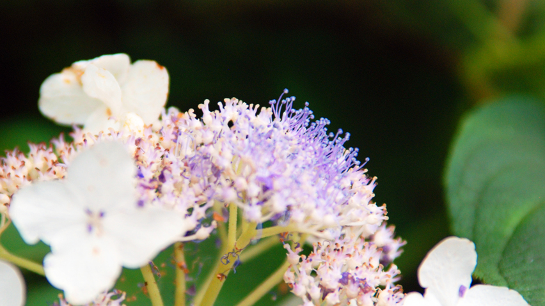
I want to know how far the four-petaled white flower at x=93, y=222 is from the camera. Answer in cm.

about 14.4 centimeters

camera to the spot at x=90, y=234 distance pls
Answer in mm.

about 143 millimeters

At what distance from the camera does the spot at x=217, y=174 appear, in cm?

about 16.1 centimeters

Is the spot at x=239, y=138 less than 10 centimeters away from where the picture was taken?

no

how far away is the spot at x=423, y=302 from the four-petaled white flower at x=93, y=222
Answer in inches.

about 2.6 inches

